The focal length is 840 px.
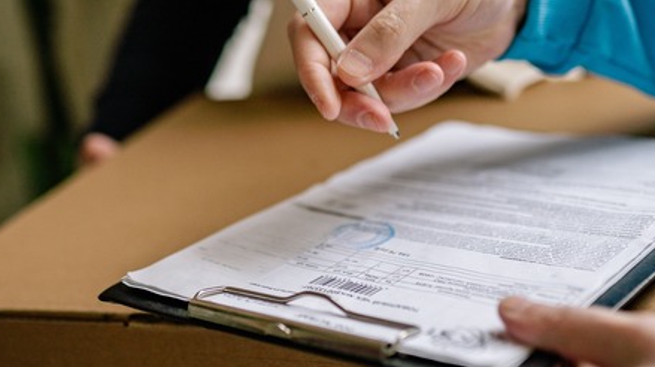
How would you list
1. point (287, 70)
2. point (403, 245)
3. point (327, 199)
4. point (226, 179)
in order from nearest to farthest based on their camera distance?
point (403, 245) → point (327, 199) → point (226, 179) → point (287, 70)

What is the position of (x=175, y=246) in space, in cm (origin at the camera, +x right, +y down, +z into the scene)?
(-8, 3, 47)

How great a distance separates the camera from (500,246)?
0.39 m

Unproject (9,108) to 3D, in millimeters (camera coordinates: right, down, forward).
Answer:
(-547, -130, 1461)

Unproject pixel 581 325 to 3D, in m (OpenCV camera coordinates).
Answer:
(0.09, 0.05, 0.30)

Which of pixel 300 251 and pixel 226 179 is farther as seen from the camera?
pixel 226 179

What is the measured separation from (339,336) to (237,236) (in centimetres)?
13

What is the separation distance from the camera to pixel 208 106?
740 mm

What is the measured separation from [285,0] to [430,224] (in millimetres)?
387

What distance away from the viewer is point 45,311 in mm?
415

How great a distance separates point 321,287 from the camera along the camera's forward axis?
366 mm

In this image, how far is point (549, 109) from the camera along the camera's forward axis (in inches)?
24.6

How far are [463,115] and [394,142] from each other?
8 centimetres

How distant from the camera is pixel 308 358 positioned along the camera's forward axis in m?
0.37

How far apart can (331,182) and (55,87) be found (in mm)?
1048

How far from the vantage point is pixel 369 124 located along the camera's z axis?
1.41 feet

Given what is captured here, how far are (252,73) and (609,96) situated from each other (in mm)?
325

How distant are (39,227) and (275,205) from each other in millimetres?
151

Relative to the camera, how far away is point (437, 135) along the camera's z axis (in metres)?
0.57

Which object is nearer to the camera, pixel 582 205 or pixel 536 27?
pixel 582 205

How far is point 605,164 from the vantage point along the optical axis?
0.48 meters

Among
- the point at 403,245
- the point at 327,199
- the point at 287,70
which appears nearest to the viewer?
the point at 403,245

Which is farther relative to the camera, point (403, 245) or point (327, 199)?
point (327, 199)
